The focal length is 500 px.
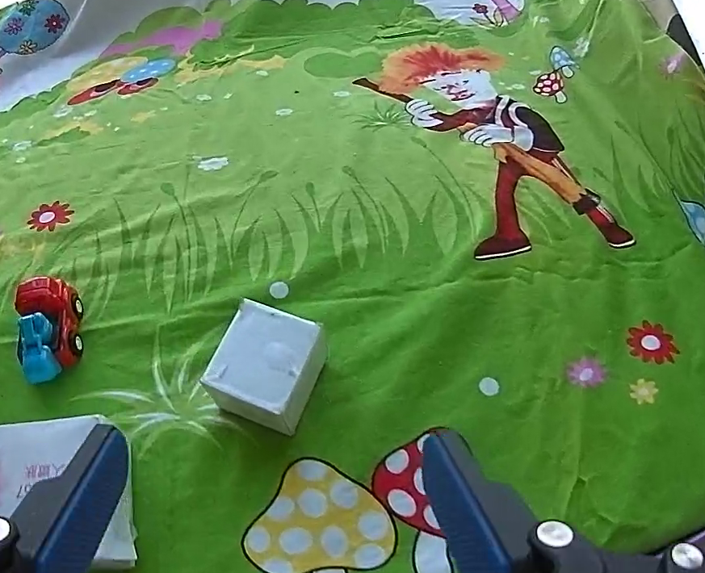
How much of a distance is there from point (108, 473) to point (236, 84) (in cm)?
37.7

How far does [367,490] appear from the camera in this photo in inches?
8.13

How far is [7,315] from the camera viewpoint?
0.26 metres

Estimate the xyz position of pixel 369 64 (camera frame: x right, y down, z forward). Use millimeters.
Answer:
(20, -197, 412)

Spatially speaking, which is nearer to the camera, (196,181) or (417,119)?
(196,181)

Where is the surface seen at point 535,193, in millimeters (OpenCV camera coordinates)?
(124, -62, 313)

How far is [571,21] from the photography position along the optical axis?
0.39 meters

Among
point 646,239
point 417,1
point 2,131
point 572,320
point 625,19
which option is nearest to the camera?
point 572,320

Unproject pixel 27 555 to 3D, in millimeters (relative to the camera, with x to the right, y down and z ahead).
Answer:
(-50, 44, 58)

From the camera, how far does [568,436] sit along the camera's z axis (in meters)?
0.22

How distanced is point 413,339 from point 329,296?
51 mm

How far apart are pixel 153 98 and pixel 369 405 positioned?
33.2cm

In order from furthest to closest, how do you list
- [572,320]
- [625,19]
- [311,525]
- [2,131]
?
[2,131]
[625,19]
[572,320]
[311,525]

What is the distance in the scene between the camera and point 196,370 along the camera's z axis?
24.0 centimetres

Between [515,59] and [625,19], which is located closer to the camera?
[625,19]

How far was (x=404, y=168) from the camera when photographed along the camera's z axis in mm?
326

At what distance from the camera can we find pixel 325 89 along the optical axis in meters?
0.39

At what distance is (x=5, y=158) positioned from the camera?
359mm

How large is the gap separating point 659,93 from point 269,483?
0.38 metres

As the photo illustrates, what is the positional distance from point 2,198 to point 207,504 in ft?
1.00

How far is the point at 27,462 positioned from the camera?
17.3 cm

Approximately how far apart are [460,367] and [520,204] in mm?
126

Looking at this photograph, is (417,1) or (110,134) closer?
(110,134)
